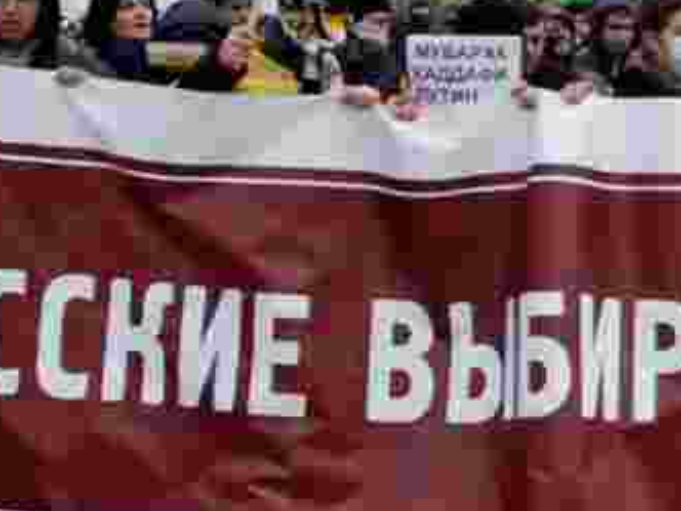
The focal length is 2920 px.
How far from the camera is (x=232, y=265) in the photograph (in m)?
7.75

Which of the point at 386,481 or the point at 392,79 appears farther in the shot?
the point at 392,79

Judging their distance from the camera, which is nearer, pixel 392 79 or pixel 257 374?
pixel 257 374

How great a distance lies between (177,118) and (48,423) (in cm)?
88

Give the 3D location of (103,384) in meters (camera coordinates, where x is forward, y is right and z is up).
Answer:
(7.69, -0.62, -0.34)

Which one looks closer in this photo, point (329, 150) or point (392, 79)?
point (329, 150)

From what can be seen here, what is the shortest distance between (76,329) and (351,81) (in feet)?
12.0

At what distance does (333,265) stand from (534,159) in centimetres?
61

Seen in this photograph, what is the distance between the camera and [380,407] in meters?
7.75

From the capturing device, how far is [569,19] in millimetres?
15341

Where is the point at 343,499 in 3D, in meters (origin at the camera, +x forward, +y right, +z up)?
(7.70, 0.01, -0.64)

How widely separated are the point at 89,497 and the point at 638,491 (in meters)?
1.44

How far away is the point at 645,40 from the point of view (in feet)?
27.3

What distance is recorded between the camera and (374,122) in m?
7.78

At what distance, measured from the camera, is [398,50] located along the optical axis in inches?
482

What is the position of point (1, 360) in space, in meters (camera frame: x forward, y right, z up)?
(7.66, -0.89, -0.27)

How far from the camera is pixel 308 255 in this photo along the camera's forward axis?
7.77 m

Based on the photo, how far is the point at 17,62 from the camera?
839 cm

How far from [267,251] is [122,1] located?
8.60ft

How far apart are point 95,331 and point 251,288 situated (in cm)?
43

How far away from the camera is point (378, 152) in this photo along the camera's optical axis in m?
7.78
